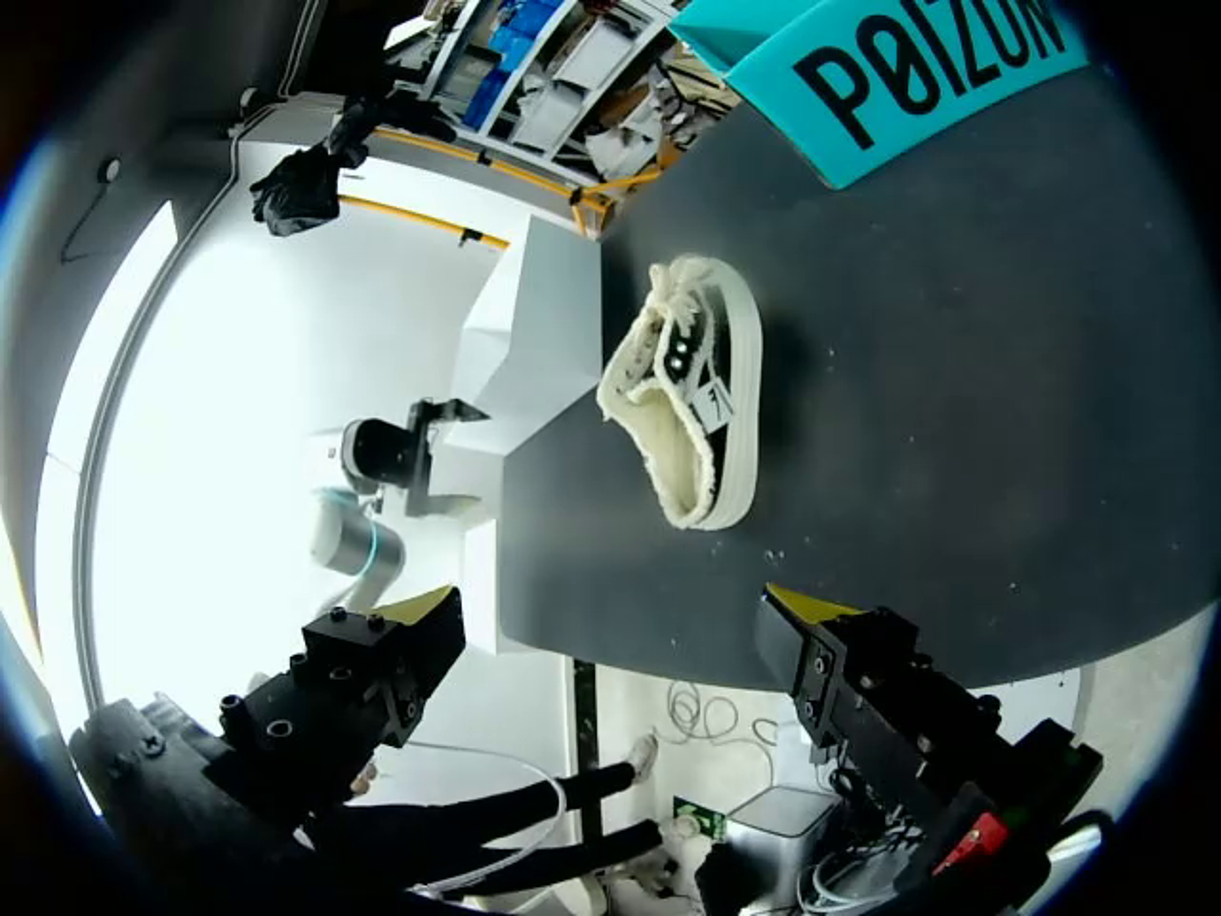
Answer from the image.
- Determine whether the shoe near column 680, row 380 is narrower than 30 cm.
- Yes
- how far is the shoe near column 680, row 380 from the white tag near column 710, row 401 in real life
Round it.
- 3 cm
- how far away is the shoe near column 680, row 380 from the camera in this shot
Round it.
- 29 cm
